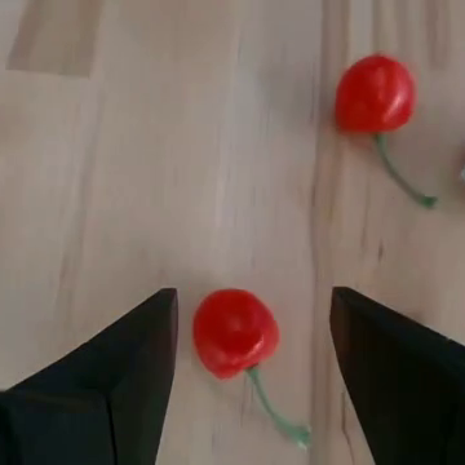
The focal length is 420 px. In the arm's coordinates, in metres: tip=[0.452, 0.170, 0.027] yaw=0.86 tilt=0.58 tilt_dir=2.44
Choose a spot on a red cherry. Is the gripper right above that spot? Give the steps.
Red cherry: pixel (233, 331)
Going straight down, the gripper lands at: (253, 307)
Offset right in the image: about -0.005 m
Offset up in the image: about -0.006 m
Image right, in the arm's axes = (cos(yaw), sin(yaw)) = (cos(0.86), sin(0.86)) = (0.652, 0.758)
Image up, in the arm's axes = (-sin(yaw), cos(yaw)) = (-0.758, 0.652)
Move = offset right * image right + offset up * image up = -0.005 * (0.652, 0.758) + (-0.006) * (-0.758, 0.652) = (0.001, -0.008) m
New position = tip + move = (0.452, 0.170) + (0.001, -0.008) = (0.453, 0.162) m
Length of the move = sqrt(0.001^2 + (-0.008)^2) = 0.008 m
Lined up (within 0.02 m)? 0.008 < 0.02, so yes
